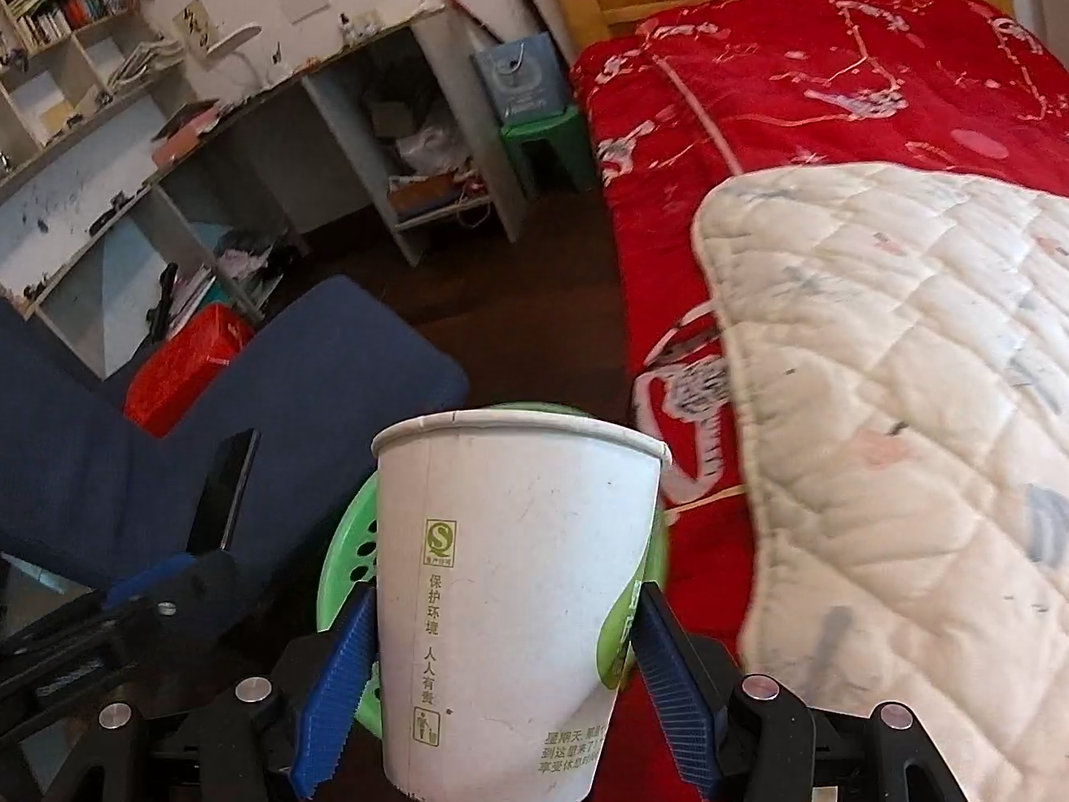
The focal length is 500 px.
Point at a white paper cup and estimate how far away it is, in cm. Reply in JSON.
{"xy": [514, 523], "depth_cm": 9.1}
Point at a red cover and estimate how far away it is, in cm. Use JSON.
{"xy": [188, 361], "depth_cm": 72.9}
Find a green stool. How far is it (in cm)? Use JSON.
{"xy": [564, 133], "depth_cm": 129.5}
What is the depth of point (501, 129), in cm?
134.7
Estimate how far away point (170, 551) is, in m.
0.470
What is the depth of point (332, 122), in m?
1.118
